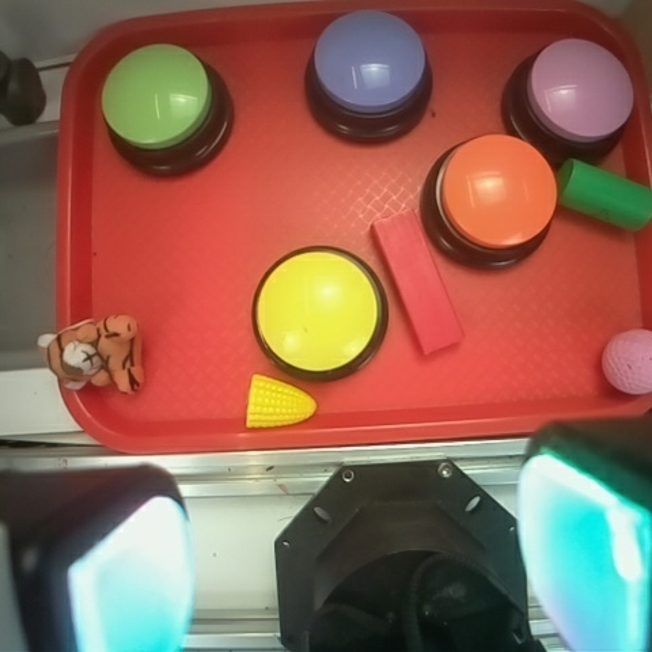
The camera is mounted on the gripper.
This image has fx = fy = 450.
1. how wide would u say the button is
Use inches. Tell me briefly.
Just about 2.8 in.
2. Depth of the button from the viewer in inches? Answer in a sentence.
That's 10.3 in.
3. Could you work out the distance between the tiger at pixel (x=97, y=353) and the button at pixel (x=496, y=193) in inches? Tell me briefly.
Around 10.0 in, point to point.
